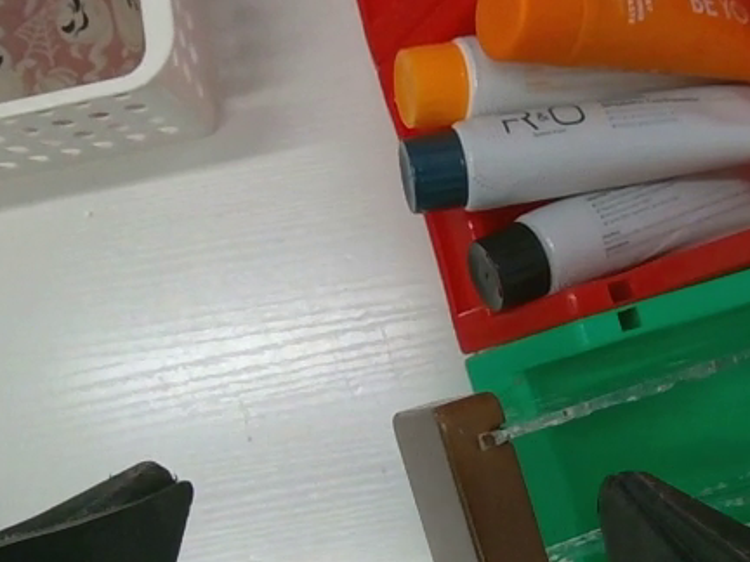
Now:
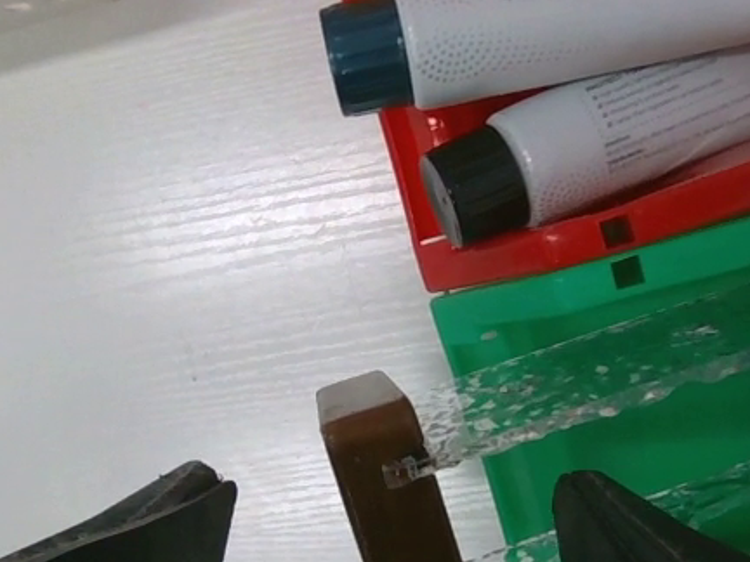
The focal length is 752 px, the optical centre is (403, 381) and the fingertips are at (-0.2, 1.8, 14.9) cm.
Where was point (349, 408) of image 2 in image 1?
[449, 399]
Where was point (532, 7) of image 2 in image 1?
[553, 141]
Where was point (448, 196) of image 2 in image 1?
[494, 270]
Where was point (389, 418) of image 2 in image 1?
[480, 404]
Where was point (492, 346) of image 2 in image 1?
[521, 388]
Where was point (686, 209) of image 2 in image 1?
[667, 274]
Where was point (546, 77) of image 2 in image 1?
[559, 190]
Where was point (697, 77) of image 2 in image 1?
[661, 194]
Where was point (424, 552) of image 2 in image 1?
[510, 500]
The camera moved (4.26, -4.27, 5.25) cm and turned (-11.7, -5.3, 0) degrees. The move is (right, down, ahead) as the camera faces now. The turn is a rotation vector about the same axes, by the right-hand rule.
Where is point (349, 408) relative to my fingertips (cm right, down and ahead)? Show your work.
In image 1: (449, 399)
Lens distortion: small
With the camera's turn undone = (449, 399) rotated by (11.7, 5.3, 0) degrees = (521, 243)
Shift in x = 521 − 349 = 172 px
Pixels from centre = 521 − 403 = 118 px
Depth = (focal length × move right − pixels from centre × move ahead) / shift = (752 × 4.26 − 118 × 5.25) / 172 = (3203.52 − 619.5) / 172 = 2584.02 / 172 = 15.0 cm
Right of the camera = (x − centre x) × depth / focal length = (349 − 403) × 15.0 / 752 = -1.1 cm
Down from the camera = (y − centre y) × depth / focal length = (408 − 381) × 15.0 / 752 = 0.5 cm
Offset = (right, down, depth) − fingertips = (-1.1, 0.5, 15.0) − (-0.2, 1.8, 14.9) = (-0.9, -1.3, 0.1) cm
Would closing now pinch that exact spot? maybe
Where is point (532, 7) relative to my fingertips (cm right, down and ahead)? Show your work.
In image 1: (553, 141)
Lens distortion: small
With the camera's turn undone = (553, 141) rotated by (11.7, 5.3, 0) degrees = (645, -52)
Shift in x = 645 − 532 = 113 px
Pixels from centre = 645 − 403 = 242 px
Depth = (focal length × move right − pixels from centre × move ahead) / shift = (752 × 4.26 − 242 × 5.25) / 113 = (3203.52 − 1270.5) / 113 = 1933.02 / 113 = 17.1 cm
Right of the camera = (x − centre x) × depth / focal length = (532 − 403) × 17.1 / 752 = 2.9 cm
Down from the camera = (y − centre y) × depth / focal length = (7 − 381) × 17.1 / 752 = -8.5 cm
Offset = (right, down, depth) − fingertips = (2.9, -8.5, 17.1) − (-0.2, 1.8, 14.9) = (3.1, -10.3, 2.2) cm
Would closing now pinch that exact spot? no
